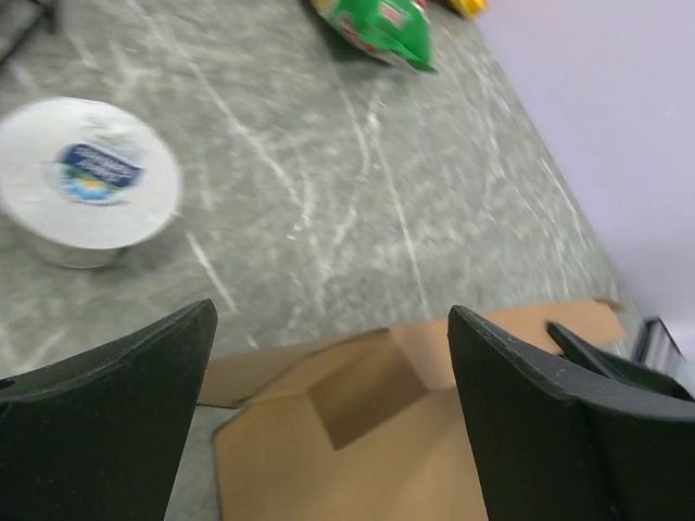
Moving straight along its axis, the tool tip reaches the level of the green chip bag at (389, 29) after 12.3in.
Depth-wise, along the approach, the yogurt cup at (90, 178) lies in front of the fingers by 2.5in.
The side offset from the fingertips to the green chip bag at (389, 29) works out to 1.6in right.
